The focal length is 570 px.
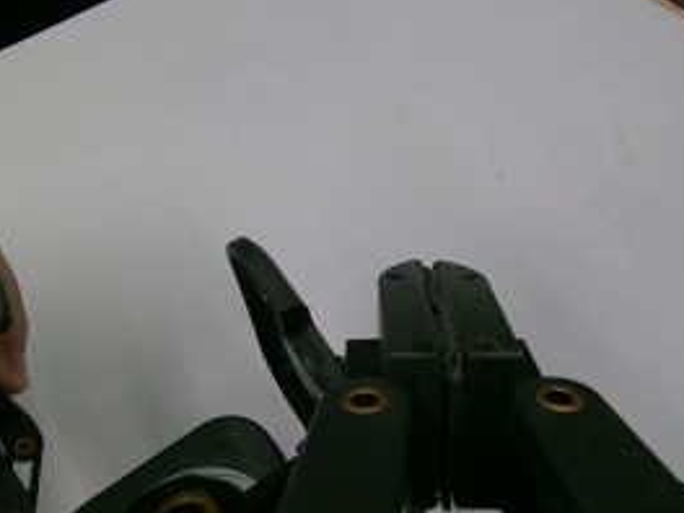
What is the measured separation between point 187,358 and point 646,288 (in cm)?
23.1

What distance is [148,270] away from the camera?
31.9cm

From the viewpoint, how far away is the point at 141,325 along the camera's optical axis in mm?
301

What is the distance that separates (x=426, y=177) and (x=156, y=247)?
0.159m

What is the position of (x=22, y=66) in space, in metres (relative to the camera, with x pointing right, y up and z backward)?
(-0.234, 0.140, -0.432)

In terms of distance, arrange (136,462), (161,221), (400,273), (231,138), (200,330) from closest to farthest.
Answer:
(400,273)
(136,462)
(200,330)
(161,221)
(231,138)

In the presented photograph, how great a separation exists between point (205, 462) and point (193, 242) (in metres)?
0.169

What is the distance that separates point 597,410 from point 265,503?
0.131ft

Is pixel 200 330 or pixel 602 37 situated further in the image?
pixel 602 37

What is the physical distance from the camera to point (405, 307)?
91 millimetres

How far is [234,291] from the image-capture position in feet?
0.994

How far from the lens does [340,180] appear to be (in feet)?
1.091

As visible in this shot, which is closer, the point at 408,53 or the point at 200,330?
the point at 200,330

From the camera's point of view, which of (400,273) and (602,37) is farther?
(602,37)

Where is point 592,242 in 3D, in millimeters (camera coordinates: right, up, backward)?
(131, 7, -287)

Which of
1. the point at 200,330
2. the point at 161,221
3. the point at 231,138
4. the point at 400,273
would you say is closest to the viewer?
the point at 400,273

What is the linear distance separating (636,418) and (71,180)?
0.345 m

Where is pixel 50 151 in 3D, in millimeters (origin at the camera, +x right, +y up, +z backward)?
(-189, 68, -380)

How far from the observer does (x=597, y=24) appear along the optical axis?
0.374 m

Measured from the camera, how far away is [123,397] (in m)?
0.281

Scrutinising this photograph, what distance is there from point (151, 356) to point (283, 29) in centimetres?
25.3

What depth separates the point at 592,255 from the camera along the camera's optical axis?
283mm

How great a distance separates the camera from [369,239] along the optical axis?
308 millimetres
